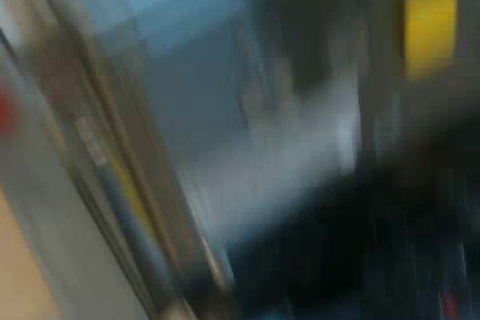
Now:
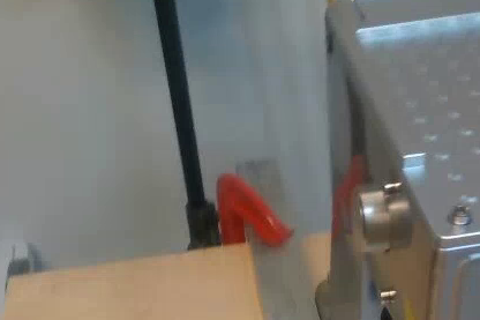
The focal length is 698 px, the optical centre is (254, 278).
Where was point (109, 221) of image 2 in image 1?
out of view
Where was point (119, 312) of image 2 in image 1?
out of view
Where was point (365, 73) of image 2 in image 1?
out of view
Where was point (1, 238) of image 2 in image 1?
out of view
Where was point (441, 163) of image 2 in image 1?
out of view
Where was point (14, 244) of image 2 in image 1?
out of view
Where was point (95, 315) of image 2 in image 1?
out of view
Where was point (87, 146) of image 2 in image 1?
out of view
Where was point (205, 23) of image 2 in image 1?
out of view
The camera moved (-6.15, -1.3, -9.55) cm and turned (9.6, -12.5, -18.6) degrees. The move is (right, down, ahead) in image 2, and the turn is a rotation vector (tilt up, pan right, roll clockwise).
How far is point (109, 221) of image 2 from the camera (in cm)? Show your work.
Same point in image 1: out of view, so can't triangulate
Estimated depth ≈ 140.3 cm
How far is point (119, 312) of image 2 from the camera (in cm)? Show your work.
Same point in image 1: out of view, so can't triangulate
Estimated depth ≈ 74.5 cm
